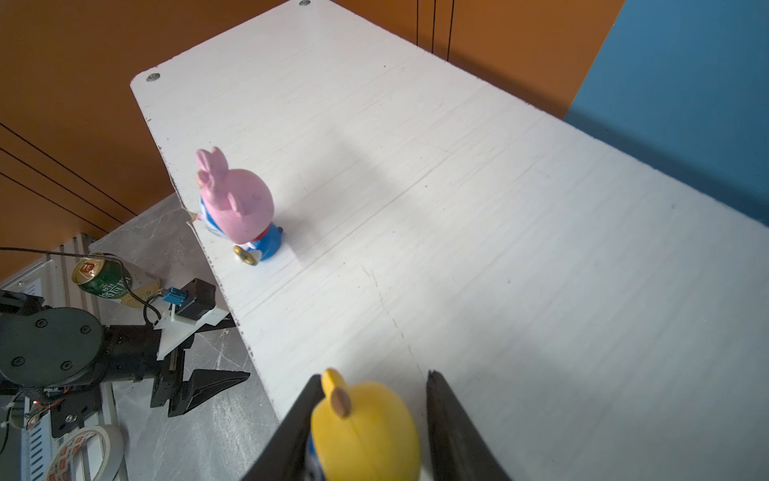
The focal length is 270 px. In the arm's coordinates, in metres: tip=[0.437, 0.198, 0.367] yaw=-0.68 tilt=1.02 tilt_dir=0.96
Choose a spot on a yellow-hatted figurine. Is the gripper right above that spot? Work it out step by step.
Yellow-hatted figurine: at (364, 439)
Spot straight below the gripper: (377, 388)
Error right in the picture ≈ 0.000 m
Error up in the picture ≈ -0.011 m
Picture right, in the arm's axes = (cos(yaw), sin(yaw)) = (cos(-0.68), sin(-0.68)) = (0.778, -0.629)
Picture up, in the arm's axes = (-sin(yaw), cos(yaw)) = (0.629, 0.778)
Move = error right × picture right + error up × picture up = 0.000 × (0.778, -0.629) + (-0.011) × (0.629, 0.778) = (-0.007, -0.009) m
Goal = tip + move = (0.437, 0.198) + (-0.007, -0.009) = (0.430, 0.189) m
Length of the move = √((-0.007)² + (-0.009)²) = 0.011 m
Lined up (within 0.02 m)? 0.011 < 0.02, so yes
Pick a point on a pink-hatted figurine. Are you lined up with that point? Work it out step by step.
Pink-hatted figurine: at (236, 213)
Spot straight below the gripper: (377, 388)
Error right in the picture ≈ -0.050 m
Error up in the picture ≈ 0.052 m
Picture right, in the arm's axes = (cos(yaw), sin(yaw)) = (cos(-0.68), sin(-0.68)) = (0.778, -0.629)
Picture up, in the arm's axes = (-sin(yaw), cos(yaw)) = (0.629, 0.778)
Move = error right × picture right + error up × picture up = -0.050 × (0.778, -0.629) + 0.052 × (0.629, 0.778) = (-0.006, 0.072) m
Goal = tip + move = (0.437, 0.198) + (-0.006, 0.072) = (0.431, 0.270) m
Length of the move = √((-0.006)² + 0.072²) = 0.072 m
Lined up (within 0.02 m)? 0.072 ≥ 0.02, so no
